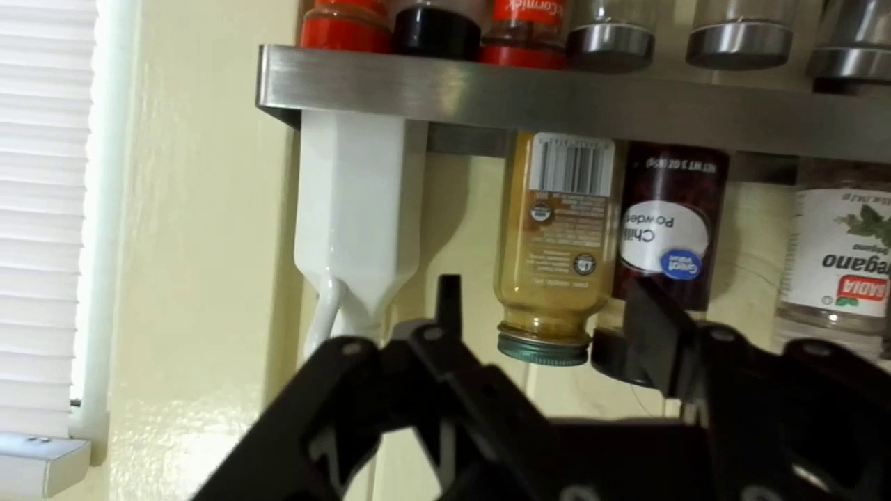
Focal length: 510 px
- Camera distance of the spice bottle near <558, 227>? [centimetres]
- 21.6 centimetres
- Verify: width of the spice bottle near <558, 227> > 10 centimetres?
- no
